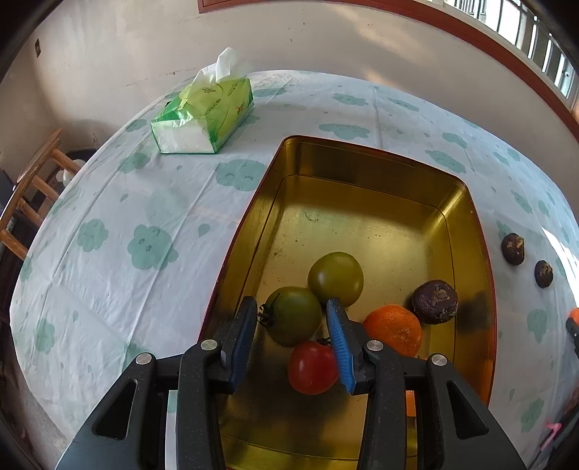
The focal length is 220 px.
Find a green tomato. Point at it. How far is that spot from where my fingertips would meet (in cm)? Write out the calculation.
Where the fingertips would meet: pixel (289, 302), depth ~ 13.1 cm
Green tomato: pixel (336, 274), depth ~ 13.3 cm
Forward = object depth - fingertip depth = 13.3 - 13.1 = 0.2 cm
Right of the fingertips ~ 2.9 cm
Down from the fingertips ~ -1.6 cm
Straight-line distance = sqrt(forward**2 + right**2 + down**2) = sqrt(0.2**2 + 2.9**2 + (-1.6)**2) = 3.3 cm
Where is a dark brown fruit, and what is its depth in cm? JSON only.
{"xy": [435, 300], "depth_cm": 13.0}
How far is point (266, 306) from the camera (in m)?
0.12
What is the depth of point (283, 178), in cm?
20.6
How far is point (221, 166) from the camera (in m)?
0.23
